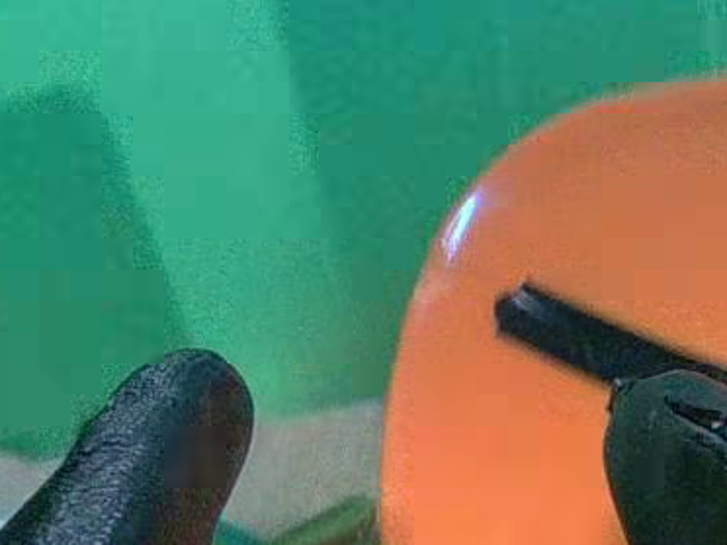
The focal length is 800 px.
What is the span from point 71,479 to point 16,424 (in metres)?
0.38

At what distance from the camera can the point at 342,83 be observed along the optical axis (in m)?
0.34

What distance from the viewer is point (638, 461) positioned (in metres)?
0.09

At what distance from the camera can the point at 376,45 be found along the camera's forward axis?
13.23 inches

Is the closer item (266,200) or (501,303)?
(501,303)

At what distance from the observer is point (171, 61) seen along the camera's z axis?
0.34 m

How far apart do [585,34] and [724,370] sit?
186mm

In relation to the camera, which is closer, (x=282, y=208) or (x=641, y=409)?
(x=641, y=409)

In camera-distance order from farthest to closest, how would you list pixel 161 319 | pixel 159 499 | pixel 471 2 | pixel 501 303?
pixel 161 319, pixel 471 2, pixel 501 303, pixel 159 499

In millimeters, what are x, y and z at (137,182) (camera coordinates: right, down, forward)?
(-102, -40, 363)

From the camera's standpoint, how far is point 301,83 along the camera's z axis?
0.34 m

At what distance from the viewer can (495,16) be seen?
329mm

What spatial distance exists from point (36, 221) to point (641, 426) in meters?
0.34

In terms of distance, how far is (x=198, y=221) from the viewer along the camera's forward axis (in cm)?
36.8

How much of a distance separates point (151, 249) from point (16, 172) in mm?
68

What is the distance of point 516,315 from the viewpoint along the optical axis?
0.21 meters

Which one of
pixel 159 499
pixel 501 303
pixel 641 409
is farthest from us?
pixel 501 303

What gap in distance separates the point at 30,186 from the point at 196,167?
0.257ft

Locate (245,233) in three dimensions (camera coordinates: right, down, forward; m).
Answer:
(-0.054, -0.017, 0.369)

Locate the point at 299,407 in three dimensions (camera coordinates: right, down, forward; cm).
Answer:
(-3.2, 6.9, 40.1)

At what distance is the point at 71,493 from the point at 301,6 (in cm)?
29.3

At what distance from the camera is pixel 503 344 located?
0.20 m

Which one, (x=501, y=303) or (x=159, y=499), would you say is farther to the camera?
(x=501, y=303)
